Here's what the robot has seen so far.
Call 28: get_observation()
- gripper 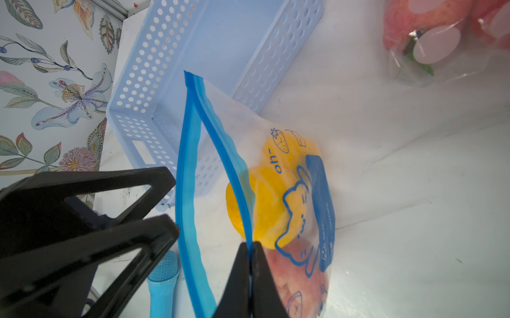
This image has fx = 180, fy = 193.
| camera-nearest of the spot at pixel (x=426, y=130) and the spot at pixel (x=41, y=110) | spot at pixel (x=426, y=130) |
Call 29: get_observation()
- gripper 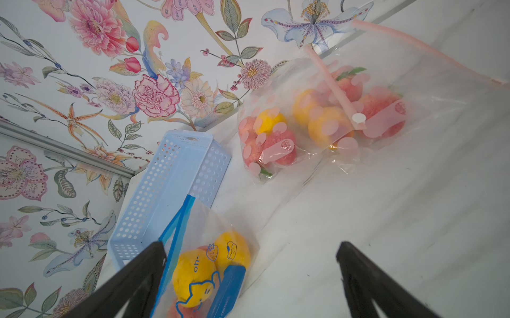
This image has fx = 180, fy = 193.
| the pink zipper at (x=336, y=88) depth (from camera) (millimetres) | 283 |
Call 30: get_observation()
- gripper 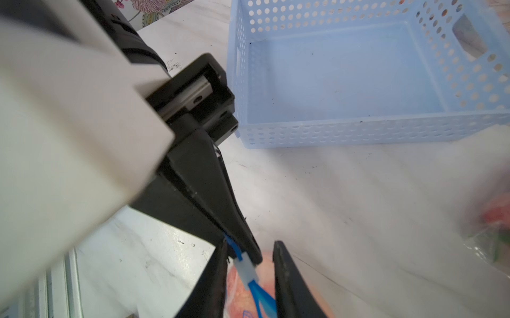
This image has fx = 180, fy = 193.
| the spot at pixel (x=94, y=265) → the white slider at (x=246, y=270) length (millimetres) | 294 |
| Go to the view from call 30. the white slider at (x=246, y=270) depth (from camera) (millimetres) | 96 |
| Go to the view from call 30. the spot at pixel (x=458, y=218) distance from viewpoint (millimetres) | 219 |
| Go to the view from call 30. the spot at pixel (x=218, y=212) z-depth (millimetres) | 86 |
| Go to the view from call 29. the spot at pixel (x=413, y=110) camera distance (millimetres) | 264 |
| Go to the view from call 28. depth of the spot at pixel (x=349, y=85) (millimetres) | 210 |
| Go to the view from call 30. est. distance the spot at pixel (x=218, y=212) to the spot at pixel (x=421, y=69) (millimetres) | 402 |
